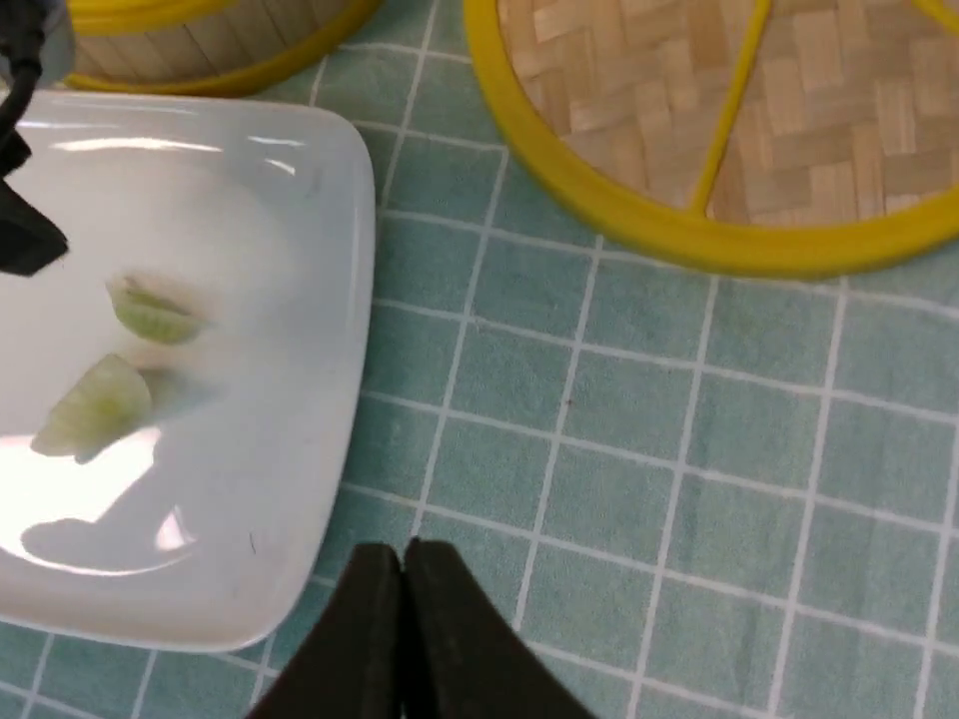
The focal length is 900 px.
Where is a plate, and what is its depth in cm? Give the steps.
Pixel: (140, 547)
Endpoints: (48, 629), (168, 99)
Size in the image = √((168 − 48)² + (629 − 99)²) = 543 px
True size ≈ 24.2 cm
Depth = focal length × true size ÷ size in the image = 900 × 24.2 ÷ 543 = 40.1 cm
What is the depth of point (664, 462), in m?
0.35
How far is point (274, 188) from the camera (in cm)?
41.5
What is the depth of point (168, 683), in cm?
38.0
